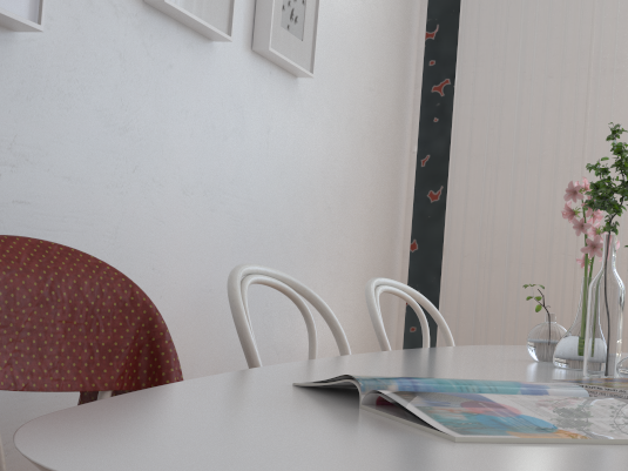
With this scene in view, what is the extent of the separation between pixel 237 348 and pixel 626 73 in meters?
1.84

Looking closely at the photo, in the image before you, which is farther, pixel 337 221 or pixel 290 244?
pixel 337 221

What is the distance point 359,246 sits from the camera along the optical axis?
340cm

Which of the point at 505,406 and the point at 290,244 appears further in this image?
the point at 290,244

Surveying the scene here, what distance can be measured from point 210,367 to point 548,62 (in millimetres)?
1886

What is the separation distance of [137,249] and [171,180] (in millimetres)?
190

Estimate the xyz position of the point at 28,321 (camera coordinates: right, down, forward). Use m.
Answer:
(-0.37, 0.11, 1.38)

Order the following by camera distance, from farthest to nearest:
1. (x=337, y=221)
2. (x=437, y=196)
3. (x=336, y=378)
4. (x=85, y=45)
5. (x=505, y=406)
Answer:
(x=437, y=196)
(x=337, y=221)
(x=85, y=45)
(x=336, y=378)
(x=505, y=406)

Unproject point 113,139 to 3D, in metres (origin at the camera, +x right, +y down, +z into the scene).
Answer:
(-0.37, -0.18, 1.97)

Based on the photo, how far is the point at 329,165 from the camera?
10.1ft

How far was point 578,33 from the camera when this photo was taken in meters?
3.66

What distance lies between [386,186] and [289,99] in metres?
0.96

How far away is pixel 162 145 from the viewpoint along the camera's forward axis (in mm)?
2144

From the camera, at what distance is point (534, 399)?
1.00 m

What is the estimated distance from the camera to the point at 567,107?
3.63m

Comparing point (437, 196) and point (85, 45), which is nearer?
point (85, 45)

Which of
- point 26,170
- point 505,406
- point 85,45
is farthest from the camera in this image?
point 85,45

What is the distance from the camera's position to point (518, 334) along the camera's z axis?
11.9ft

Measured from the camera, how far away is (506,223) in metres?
3.71

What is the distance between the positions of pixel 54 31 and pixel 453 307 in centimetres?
226

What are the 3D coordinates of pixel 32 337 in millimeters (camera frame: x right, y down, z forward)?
(-367, 134, 1381)

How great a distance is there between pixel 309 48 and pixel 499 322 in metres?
1.40

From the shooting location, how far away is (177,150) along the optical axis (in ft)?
7.23
